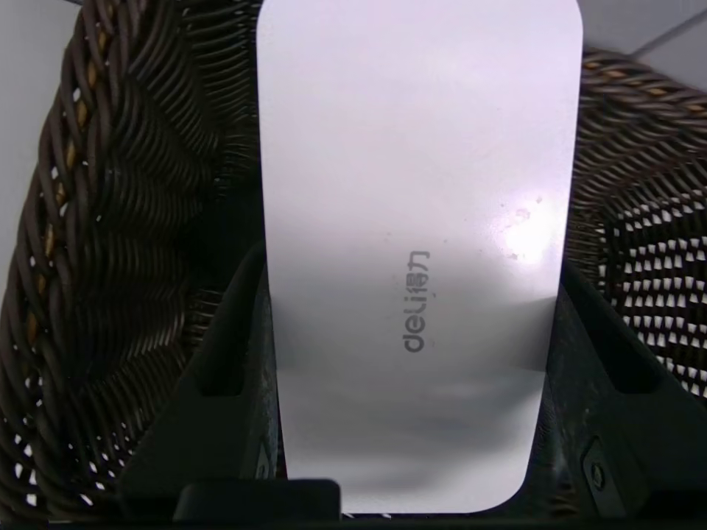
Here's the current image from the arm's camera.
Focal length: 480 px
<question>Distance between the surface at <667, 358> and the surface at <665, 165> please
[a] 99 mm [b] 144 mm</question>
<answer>a</answer>
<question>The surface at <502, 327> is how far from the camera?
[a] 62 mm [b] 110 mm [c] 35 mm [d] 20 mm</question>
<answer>b</answer>
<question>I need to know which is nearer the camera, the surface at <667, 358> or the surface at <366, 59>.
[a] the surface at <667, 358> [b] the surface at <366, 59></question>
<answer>b</answer>
